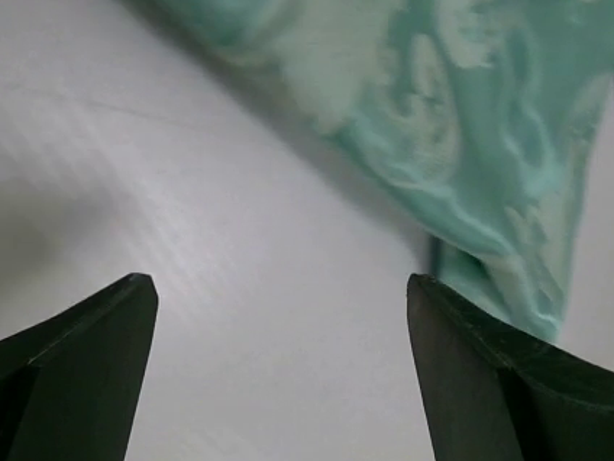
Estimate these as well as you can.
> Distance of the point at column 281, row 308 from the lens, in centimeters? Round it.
It's 22 cm away.
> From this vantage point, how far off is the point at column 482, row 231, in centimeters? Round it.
It's 25 cm away.
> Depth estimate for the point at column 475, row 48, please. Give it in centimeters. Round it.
27 cm from the camera.
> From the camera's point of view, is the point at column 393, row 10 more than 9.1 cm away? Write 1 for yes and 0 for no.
1
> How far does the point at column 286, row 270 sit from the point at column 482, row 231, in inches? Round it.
Approximately 4 in.
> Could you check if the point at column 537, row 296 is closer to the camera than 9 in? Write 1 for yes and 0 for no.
0
